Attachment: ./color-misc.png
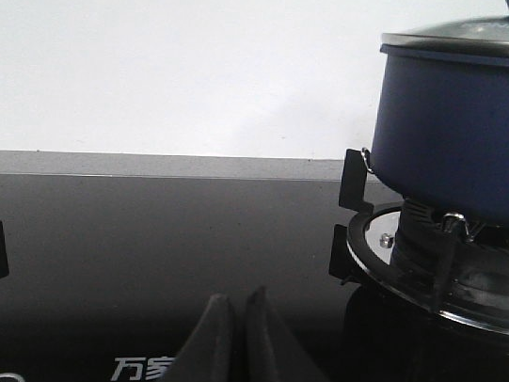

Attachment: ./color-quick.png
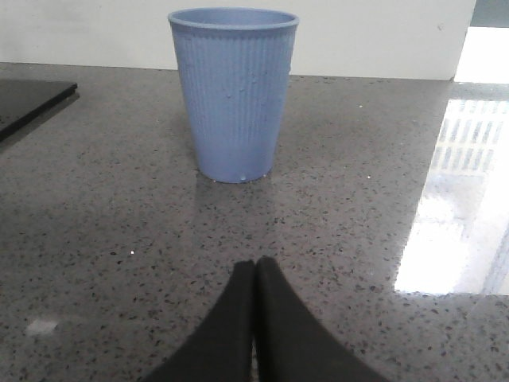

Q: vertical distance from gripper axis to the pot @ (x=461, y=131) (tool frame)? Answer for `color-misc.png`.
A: up by 1.9 cm
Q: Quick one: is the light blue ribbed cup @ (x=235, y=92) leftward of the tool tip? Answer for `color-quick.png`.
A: yes
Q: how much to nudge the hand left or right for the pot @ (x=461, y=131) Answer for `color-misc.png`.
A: right by 11.5 cm
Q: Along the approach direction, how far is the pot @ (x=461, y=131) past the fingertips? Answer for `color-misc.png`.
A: approx. 13.7 cm
